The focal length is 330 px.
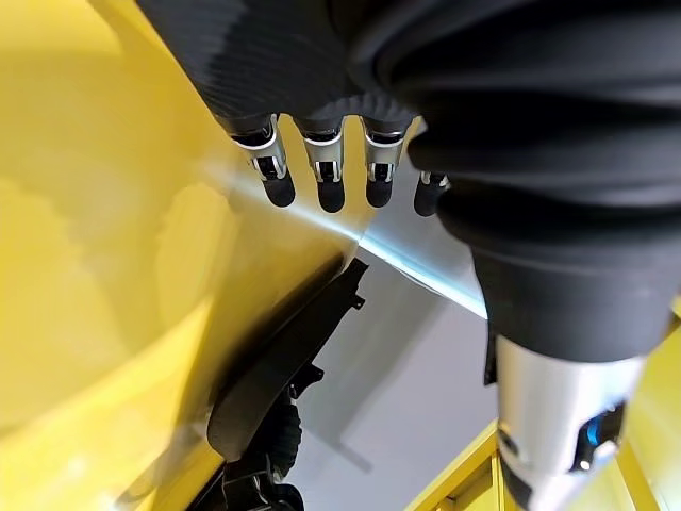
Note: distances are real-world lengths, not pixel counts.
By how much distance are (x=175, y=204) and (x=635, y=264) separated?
0.475 ft

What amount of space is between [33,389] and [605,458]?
0.594 ft

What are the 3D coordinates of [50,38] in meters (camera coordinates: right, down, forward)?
(-0.067, -0.053, 0.074)

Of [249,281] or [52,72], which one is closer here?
[52,72]

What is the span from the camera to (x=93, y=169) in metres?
0.099

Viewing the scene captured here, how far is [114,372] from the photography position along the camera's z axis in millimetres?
163

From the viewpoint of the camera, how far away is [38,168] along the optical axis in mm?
86

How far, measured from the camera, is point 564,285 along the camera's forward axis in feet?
0.176

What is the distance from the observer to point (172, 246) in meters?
0.149

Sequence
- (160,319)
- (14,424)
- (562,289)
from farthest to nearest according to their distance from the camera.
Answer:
(160,319), (14,424), (562,289)

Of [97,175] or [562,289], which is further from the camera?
[97,175]

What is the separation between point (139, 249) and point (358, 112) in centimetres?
10.1

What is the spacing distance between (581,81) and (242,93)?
7.2 centimetres

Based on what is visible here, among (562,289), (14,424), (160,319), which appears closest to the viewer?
(562,289)

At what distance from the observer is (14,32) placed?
6.7 centimetres

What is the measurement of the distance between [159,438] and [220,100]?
0.273m

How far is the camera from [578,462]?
0.072 meters

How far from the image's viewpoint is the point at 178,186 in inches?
5.18

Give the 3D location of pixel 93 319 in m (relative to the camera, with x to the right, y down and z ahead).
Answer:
(-0.100, 0.018, 0.132)

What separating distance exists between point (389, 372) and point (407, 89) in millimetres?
871

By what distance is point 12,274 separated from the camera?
0.094m

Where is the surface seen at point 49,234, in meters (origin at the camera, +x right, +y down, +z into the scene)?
(-0.088, -0.012, 0.098)

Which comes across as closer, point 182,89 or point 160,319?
point 182,89
